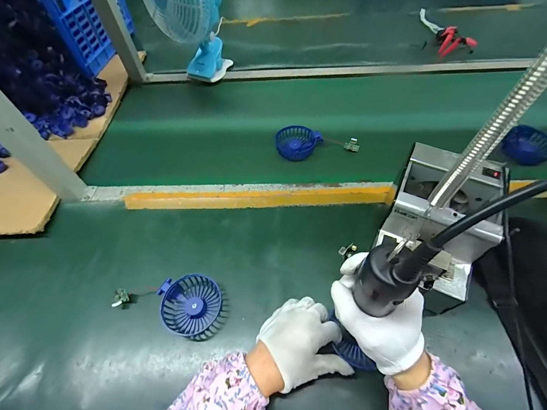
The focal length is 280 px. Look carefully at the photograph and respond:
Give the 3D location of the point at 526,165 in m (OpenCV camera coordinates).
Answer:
(0.494, -0.078, 0.542)

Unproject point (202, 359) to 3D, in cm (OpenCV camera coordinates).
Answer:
(-10.1, 22.0, 39.5)

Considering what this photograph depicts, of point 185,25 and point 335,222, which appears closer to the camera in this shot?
point 335,222

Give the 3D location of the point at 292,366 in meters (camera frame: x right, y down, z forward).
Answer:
(0.023, 0.190, 0.326)

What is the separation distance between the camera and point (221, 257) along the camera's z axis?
48.4 cm

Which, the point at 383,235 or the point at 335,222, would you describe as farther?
the point at 335,222

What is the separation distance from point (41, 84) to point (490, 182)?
0.941 meters

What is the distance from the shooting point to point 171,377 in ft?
1.260

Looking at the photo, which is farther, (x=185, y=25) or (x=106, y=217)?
(x=185, y=25)

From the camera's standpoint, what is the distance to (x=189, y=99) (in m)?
0.797

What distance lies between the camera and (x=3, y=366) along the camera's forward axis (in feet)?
1.286

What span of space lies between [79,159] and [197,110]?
32.2 cm

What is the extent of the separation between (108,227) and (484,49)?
102.9 cm

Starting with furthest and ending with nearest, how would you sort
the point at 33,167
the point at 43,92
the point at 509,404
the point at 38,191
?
the point at 43,92
the point at 38,191
the point at 33,167
the point at 509,404

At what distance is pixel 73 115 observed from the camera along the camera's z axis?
0.670 meters

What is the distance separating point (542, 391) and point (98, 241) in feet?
2.286

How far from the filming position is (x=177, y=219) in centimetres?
53.2

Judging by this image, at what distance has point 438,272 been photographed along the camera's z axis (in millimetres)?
350

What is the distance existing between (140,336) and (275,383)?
22.4cm

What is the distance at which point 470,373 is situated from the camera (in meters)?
0.366

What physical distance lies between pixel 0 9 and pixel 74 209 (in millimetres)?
536

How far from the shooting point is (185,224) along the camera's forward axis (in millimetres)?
525

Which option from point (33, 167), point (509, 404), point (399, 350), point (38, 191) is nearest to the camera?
point (399, 350)
